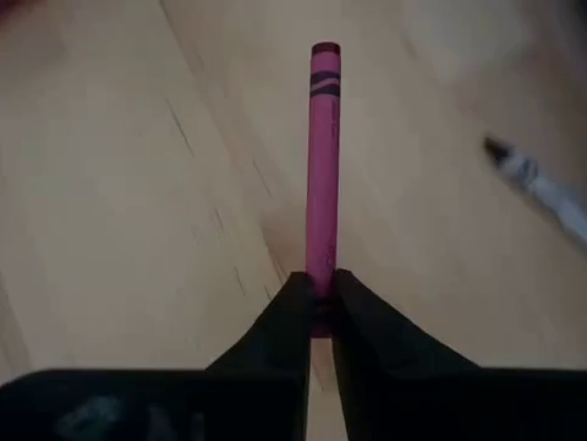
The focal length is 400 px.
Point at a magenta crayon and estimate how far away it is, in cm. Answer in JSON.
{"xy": [324, 63], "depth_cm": 10.6}
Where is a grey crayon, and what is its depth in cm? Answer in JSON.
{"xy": [517, 165], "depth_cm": 15.2}
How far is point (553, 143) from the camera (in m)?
0.154
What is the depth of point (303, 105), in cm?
16.2
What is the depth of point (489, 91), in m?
0.157
